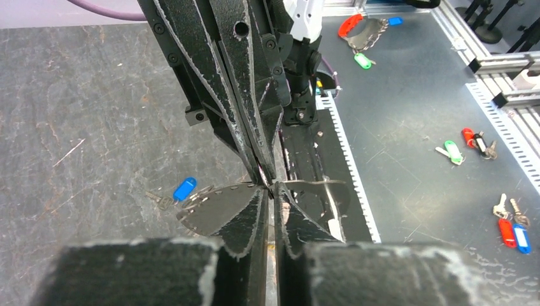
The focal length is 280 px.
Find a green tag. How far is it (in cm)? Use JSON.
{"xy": [456, 157], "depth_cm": 53.9}
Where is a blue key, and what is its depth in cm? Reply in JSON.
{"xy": [188, 185], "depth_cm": 47.8}
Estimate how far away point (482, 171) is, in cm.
53.2
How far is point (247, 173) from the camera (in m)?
0.500
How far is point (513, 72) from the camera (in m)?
0.689
